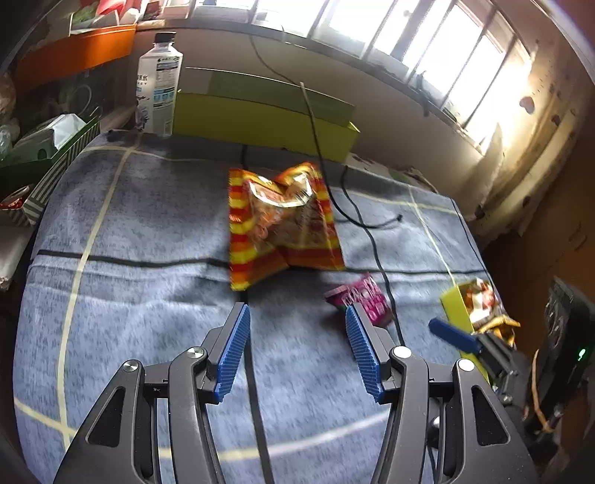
**Depth estimate for point (120, 341), please. Answer in cm. No need to be exact.**
Approximately 12 cm.

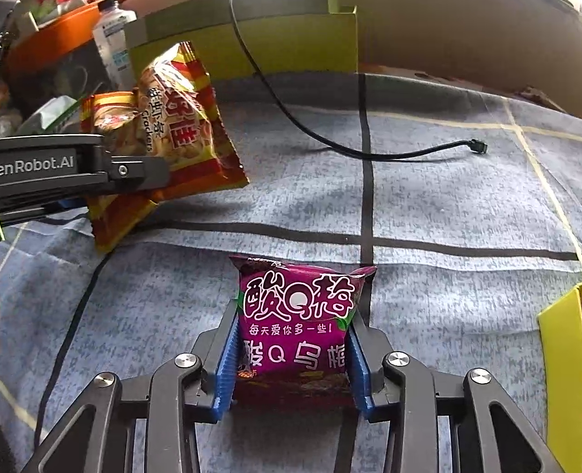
**Depth estimate for point (355, 81), please. Answer in cm. No need to be exact.**
Approximately 24 cm.

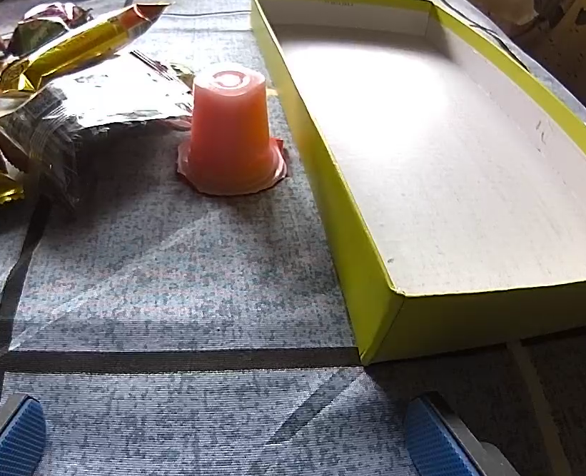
**Depth estimate for point (278, 425), please. Answer in cm. No need to be exact.**
Approximately 11 cm.

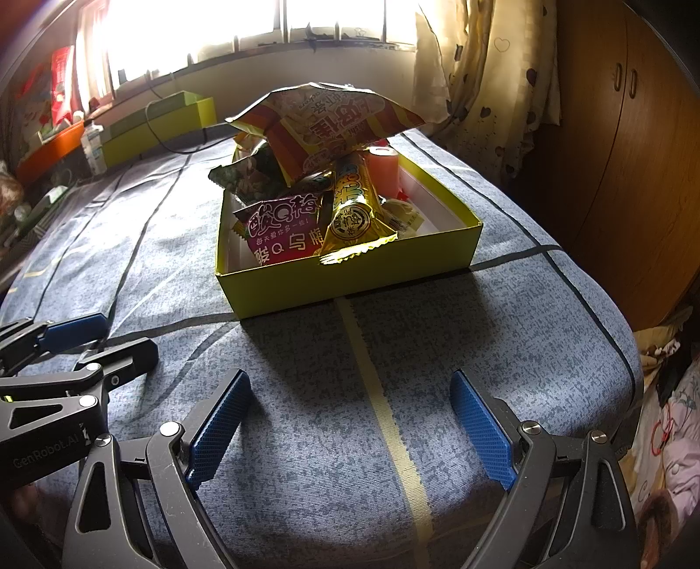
**Depth estimate for point (371, 285), please. Answer in cm. No need to be exact.**
Approximately 15 cm.

